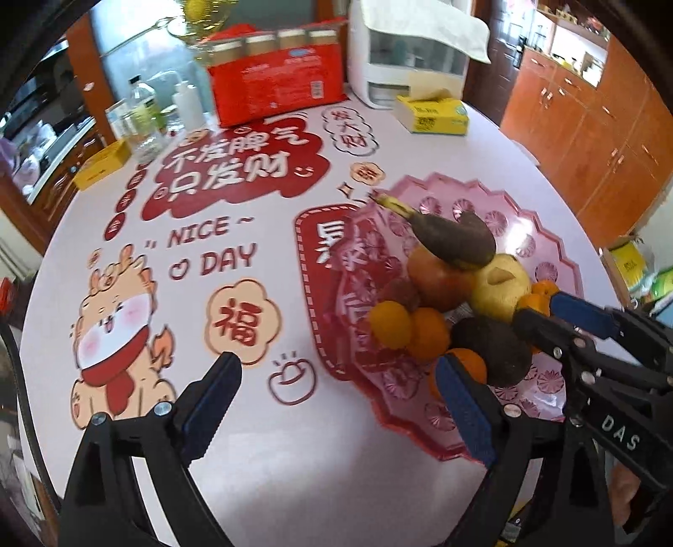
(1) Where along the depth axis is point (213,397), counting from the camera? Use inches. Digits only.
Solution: 3.3
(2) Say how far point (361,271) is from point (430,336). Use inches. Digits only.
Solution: 3.1
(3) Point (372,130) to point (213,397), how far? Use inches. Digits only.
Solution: 19.2
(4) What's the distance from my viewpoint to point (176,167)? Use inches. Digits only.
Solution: 15.2
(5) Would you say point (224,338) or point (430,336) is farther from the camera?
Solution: point (224,338)
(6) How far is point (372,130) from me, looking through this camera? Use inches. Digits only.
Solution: 16.6
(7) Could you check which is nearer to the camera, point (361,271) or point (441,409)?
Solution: point (441,409)
